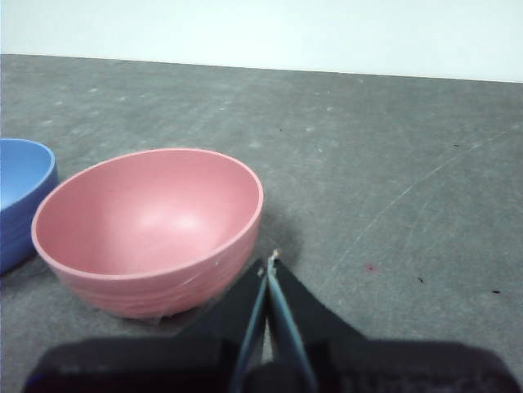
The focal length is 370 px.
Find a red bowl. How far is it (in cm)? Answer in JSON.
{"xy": [149, 231], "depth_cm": 31.3}
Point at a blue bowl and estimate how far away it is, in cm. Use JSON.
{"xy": [28, 165], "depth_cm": 33.6}
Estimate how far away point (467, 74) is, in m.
0.685
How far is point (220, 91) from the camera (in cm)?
65.1
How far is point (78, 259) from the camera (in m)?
0.257
